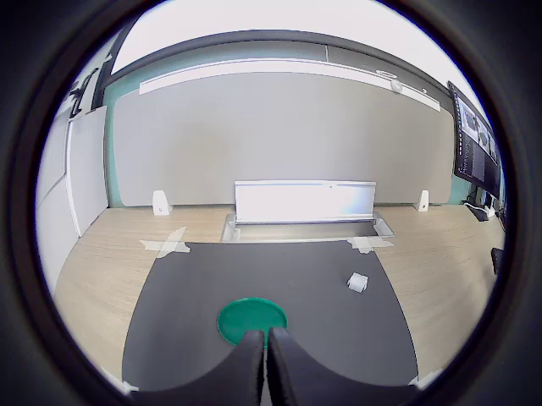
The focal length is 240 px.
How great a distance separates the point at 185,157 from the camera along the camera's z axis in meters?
0.473

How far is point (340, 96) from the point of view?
42.0 cm

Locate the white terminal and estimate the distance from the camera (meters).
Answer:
(357,283), 0.308 meters

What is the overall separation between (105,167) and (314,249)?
62.2 centimetres

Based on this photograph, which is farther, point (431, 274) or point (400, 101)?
point (400, 101)

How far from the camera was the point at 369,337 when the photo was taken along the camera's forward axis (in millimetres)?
231

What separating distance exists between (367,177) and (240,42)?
0.436 metres

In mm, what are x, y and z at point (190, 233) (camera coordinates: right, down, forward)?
(-165, 48, 452)

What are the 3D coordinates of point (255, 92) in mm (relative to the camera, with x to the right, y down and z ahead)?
(-36, -231, 418)

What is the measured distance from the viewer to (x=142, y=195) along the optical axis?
50.8 centimetres

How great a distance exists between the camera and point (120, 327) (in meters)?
0.211

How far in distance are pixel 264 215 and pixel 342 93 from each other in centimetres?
31.6

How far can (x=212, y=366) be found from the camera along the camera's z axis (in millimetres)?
197

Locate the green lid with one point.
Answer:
[251,320]

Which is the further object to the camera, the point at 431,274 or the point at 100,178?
the point at 100,178

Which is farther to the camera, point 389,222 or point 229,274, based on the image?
point 389,222

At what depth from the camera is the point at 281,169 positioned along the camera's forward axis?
1.610ft

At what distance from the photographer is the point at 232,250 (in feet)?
1.333

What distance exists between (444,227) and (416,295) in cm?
28.7
